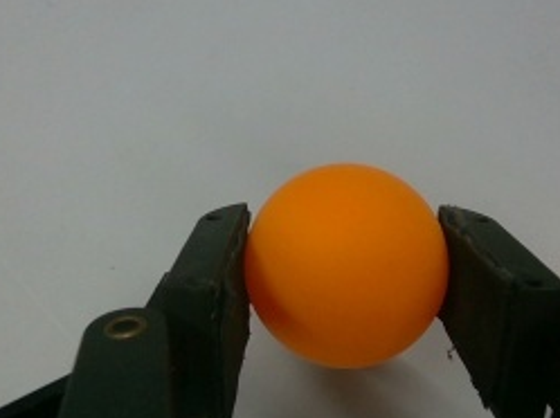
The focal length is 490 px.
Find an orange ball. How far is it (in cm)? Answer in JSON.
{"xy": [345, 255], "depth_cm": 7.6}
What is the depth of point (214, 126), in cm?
17.0
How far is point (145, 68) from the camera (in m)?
0.184
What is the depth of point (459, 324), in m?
0.087
